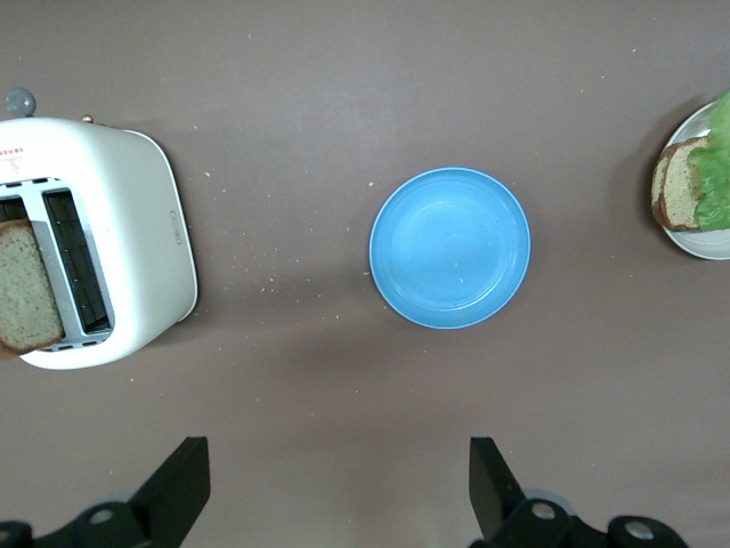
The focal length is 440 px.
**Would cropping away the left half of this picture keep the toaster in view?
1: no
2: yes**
1

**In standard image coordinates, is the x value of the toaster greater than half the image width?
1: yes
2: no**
2

